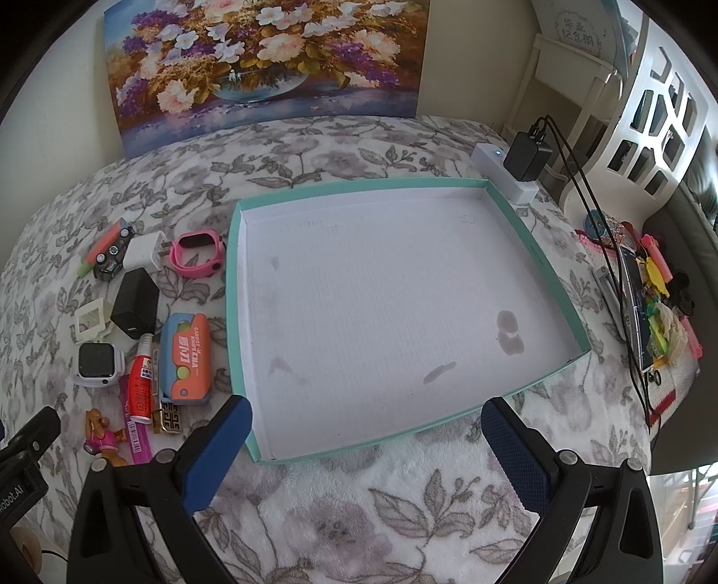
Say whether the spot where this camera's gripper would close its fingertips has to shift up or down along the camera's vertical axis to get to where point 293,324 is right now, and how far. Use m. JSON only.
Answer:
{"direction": "up", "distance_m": 0.031}

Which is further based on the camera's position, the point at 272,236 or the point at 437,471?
the point at 272,236

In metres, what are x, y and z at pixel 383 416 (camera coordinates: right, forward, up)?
(0.014, 0.183, -0.069)

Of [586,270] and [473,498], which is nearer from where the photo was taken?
[473,498]

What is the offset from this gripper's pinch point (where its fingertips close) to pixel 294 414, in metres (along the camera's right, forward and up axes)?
(-0.049, 0.049, -0.031)

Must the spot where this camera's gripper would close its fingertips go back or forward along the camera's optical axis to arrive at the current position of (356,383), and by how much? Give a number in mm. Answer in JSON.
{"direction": "forward", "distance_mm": 62}

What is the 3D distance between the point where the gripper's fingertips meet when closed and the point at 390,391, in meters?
0.067

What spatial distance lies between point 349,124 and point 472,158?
0.205 metres

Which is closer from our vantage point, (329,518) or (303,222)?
(329,518)

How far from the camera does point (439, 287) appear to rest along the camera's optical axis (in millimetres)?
234

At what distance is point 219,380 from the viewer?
185mm

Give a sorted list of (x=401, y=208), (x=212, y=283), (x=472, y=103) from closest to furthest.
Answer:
1. (x=212, y=283)
2. (x=401, y=208)
3. (x=472, y=103)

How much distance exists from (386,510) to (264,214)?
0.905 ft

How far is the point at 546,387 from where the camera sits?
0.201 meters

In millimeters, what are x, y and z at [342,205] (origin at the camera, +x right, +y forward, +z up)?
(-22, 268, 114)

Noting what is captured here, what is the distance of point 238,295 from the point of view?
20.5 centimetres

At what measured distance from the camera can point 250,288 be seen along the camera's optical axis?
22.0 cm

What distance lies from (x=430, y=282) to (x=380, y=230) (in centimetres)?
7.2

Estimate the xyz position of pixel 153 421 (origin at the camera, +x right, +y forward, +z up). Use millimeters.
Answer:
(-155, 148, -77)

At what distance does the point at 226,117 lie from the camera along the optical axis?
34.6 cm

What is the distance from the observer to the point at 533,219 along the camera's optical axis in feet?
1.006

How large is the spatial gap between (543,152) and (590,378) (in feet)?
0.898

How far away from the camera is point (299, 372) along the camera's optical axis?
0.630ft

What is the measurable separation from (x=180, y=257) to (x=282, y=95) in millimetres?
337

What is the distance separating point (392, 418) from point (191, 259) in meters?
0.236

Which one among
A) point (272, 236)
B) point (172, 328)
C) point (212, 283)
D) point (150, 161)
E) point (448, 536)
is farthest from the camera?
point (150, 161)

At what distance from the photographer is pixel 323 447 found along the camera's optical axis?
0.170 meters
